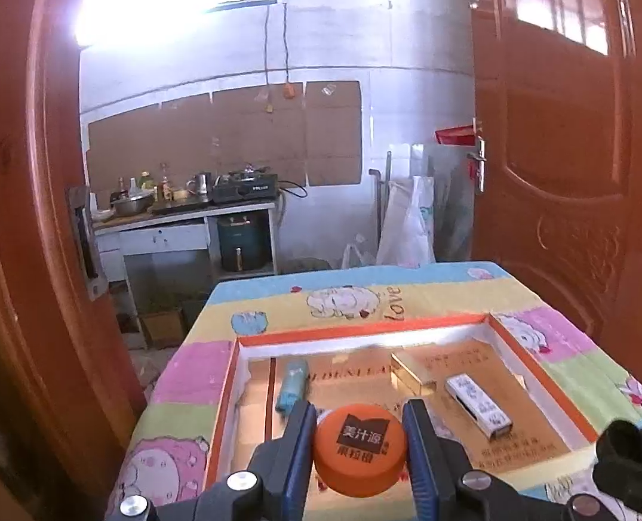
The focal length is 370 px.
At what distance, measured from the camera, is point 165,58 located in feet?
6.351

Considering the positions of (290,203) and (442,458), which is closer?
(442,458)

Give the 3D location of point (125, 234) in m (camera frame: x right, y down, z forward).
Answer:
(-1.012, -0.167, 1.711)

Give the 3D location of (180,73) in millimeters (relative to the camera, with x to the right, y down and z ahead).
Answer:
(-899, -1200, 1974)

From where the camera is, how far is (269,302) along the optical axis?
1.836 feet

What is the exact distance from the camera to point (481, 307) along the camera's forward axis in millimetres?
499

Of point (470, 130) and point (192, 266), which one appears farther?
point (192, 266)

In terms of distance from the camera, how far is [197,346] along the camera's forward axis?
17.59 inches

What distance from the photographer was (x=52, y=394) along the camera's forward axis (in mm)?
211

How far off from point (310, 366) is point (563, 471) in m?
0.270

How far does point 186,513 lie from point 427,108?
2425 millimetres

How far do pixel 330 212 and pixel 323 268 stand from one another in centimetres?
34.8

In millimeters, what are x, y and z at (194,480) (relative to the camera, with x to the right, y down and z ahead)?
(-105, 168, 240)

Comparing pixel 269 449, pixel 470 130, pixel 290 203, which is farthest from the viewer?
pixel 290 203

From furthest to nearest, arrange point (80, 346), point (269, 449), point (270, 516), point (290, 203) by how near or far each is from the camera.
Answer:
1. point (290, 203)
2. point (80, 346)
3. point (269, 449)
4. point (270, 516)

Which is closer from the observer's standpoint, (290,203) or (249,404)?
(249,404)

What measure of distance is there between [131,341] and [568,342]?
212.4 centimetres

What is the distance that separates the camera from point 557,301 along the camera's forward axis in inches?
30.13

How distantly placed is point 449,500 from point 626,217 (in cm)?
73.0

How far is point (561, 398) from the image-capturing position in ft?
0.839

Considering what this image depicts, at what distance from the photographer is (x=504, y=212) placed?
3.244 feet

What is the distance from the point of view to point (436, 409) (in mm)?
297

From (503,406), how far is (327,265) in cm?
195.3
